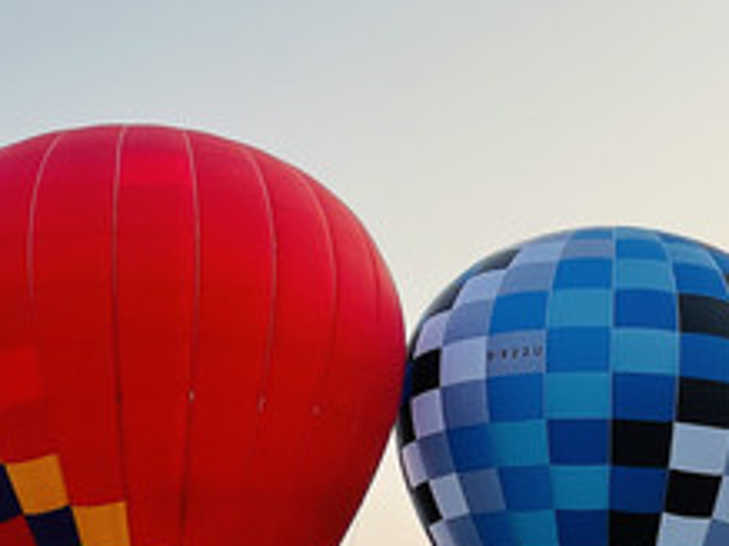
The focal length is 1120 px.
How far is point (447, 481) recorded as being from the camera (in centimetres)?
2342

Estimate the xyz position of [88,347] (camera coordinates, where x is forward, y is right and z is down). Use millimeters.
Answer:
(17429, -4080, 1171)

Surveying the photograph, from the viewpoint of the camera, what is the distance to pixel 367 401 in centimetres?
1972

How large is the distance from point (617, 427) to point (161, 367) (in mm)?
8995

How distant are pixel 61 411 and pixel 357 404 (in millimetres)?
4854

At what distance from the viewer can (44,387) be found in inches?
686

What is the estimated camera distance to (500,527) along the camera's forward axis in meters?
22.2

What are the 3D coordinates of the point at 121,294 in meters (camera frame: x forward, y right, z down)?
(17.62, -3.62, 0.38)

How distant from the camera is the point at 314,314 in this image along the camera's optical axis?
61.1 feet

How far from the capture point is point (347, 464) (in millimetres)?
19395

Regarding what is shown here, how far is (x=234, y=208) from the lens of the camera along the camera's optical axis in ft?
61.3

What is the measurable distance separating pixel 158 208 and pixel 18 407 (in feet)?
12.1

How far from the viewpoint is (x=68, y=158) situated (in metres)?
19.1

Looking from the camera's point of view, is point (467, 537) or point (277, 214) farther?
point (467, 537)

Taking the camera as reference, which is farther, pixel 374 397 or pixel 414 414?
pixel 414 414

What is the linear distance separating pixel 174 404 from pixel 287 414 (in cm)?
183

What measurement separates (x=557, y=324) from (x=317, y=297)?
6141mm

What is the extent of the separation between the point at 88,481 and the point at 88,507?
410mm

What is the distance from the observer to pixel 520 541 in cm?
2189

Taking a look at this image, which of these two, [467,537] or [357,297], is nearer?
[357,297]

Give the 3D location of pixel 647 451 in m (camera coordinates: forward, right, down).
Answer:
(21.12, 5.52, 3.48)
